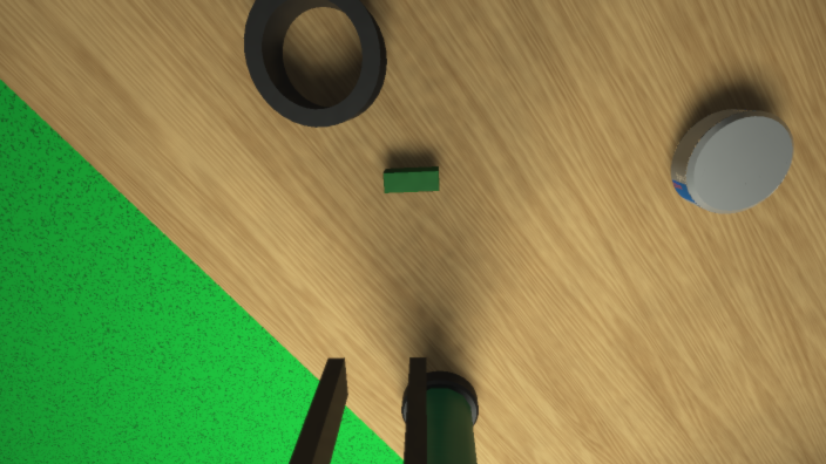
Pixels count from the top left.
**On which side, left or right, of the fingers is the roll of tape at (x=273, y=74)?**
Left

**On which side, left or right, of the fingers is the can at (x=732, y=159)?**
Right

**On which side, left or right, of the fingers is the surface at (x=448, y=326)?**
Right

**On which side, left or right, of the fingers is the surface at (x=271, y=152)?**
Left

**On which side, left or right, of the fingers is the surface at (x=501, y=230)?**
Right

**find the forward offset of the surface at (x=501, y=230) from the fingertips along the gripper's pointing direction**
29.4 cm

